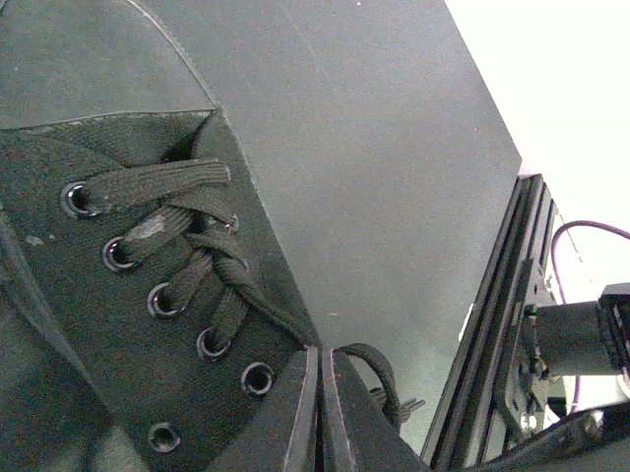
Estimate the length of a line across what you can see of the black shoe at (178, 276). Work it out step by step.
True size ≈ 7.6 cm
Endpoints: (41, 333), (274, 237)
Size in pixels = √((274 - 41)² + (333 - 237)²) = 252 px
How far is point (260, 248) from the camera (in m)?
0.137
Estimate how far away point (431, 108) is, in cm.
36.1
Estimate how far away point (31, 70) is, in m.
0.092
